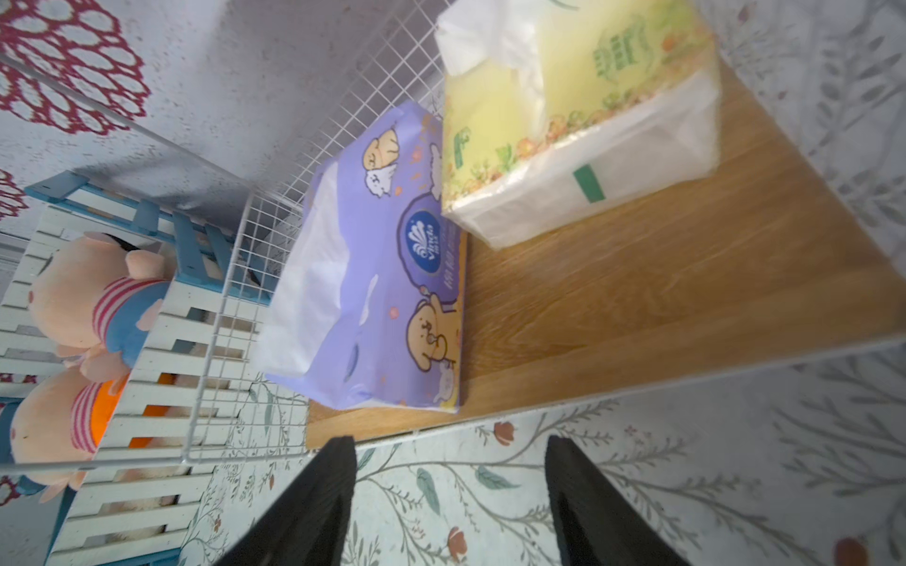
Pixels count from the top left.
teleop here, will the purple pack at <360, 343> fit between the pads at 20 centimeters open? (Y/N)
Y

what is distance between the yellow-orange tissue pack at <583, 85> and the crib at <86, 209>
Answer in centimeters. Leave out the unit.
48.5

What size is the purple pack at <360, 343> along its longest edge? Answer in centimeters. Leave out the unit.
13.3

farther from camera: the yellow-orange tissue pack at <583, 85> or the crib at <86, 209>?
crib

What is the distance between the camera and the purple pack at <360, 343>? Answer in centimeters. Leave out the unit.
12.9

